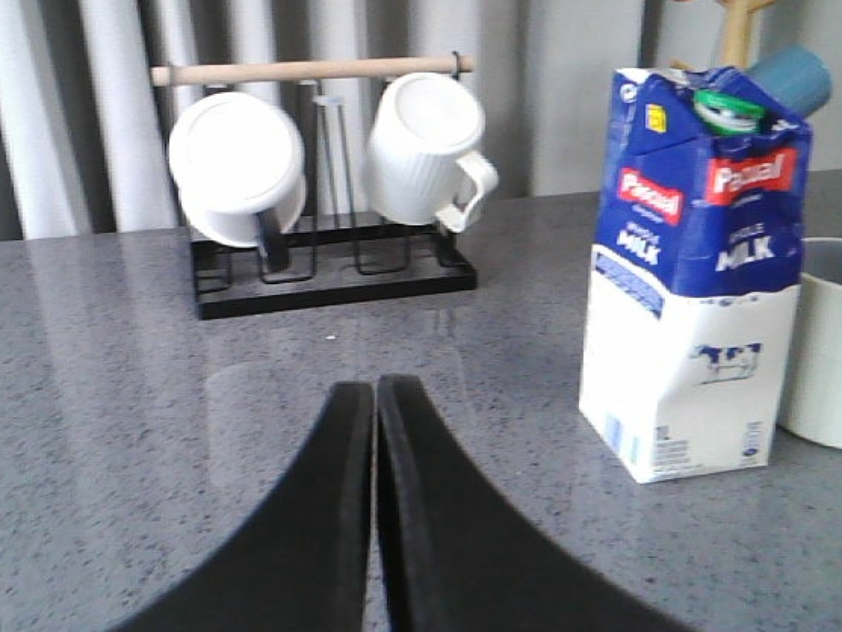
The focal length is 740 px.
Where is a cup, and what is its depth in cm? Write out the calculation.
Pixel: (430, 121)
Edge pixels: (417, 224), (453, 80)
Size in the image = √((453 − 417)² + (224 − 80)²) = 148 px
Real size ≈ 11.3 cm
Depth = focal length × real size ÷ size in the image = 740 × 11.3 ÷ 148 = 56.5 cm
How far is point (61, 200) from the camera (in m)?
0.691
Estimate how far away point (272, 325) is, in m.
0.537
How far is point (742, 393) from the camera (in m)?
0.368
